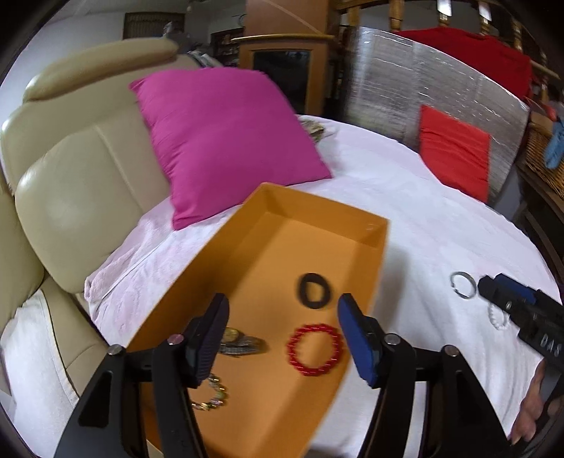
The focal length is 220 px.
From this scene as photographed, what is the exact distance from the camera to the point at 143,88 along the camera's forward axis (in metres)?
0.30

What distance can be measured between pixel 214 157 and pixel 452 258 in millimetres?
479

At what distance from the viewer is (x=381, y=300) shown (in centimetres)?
26.0

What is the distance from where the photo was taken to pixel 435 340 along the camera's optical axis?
21.1 cm

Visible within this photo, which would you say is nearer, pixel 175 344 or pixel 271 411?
pixel 175 344

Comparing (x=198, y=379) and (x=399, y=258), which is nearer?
(x=198, y=379)

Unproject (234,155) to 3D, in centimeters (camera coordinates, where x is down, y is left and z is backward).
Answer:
(-14.8, 8.0, -34.6)

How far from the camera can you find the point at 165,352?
0.06 metres

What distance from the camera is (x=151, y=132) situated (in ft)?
1.05

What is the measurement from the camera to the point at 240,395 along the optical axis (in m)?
0.19

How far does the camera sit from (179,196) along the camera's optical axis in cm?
33.9

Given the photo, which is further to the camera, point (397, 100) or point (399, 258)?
point (397, 100)

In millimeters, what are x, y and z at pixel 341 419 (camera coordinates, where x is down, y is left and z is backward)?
(188, -64, -166)

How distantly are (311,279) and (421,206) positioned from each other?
39.1 cm

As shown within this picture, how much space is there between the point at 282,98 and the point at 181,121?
0.921 feet

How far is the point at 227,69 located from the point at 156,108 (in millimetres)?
204

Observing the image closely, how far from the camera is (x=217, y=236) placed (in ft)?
0.87
